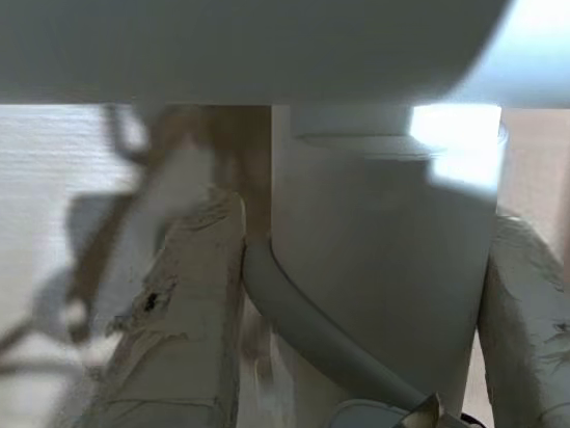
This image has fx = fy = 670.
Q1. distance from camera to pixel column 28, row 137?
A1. About 208 mm.

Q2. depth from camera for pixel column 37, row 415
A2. It's roughly 223 mm from the lens.

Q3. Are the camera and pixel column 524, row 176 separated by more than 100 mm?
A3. Yep

